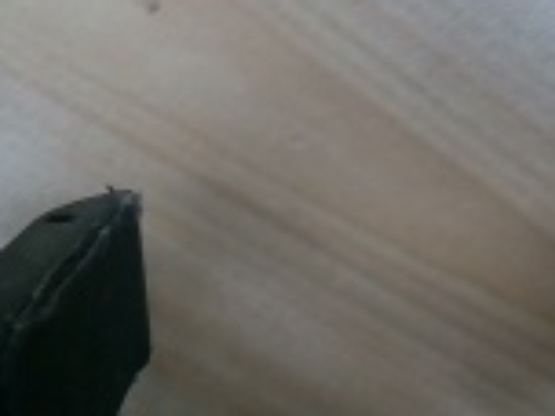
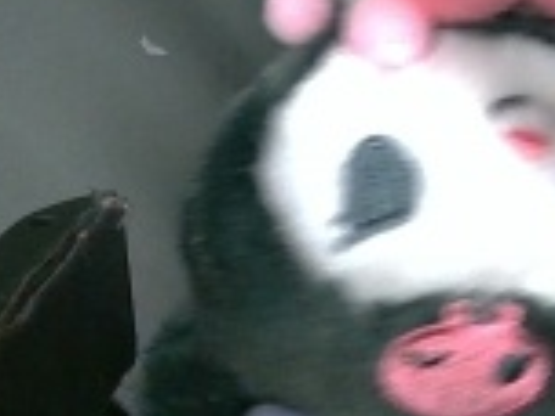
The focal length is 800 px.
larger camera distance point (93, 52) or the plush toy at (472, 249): Point (93, 52)
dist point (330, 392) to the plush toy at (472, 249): 2.1 cm
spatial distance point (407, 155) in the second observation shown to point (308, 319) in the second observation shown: 1.9 cm
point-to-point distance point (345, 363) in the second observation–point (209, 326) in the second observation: 1.5 cm
